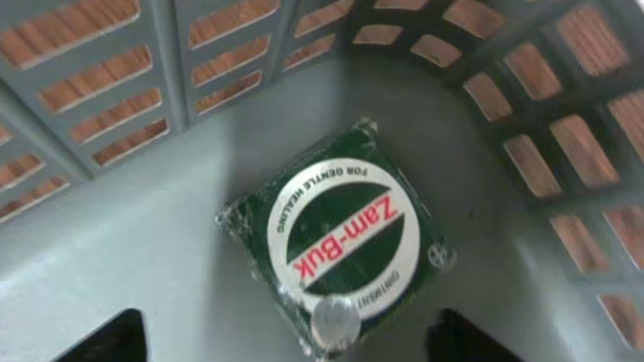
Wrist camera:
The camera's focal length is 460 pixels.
(1) How far are pixel (612, 108) and pixel (325, 122) from each other, in cm?
Solution: 9.7 centimeters
(2) Say how far pixel (264, 352) is from pixel (328, 193). Give it in cm.
Solution: 6.4 centimeters
(3) What's the camera's distance to pixel (206, 169), in cm?
Solution: 17.3 centimeters
(4) is pixel (300, 230) more distant from the lens than pixel (325, 122)
Solution: Nope
(5) Please compute the straight-line distance between pixel (300, 230) and pixel (392, 230). Give it in cm.
Solution: 3.5 centimeters
(6) What depth does the camera see pixel (264, 352) at, in cm?
Solution: 17.1 centimeters
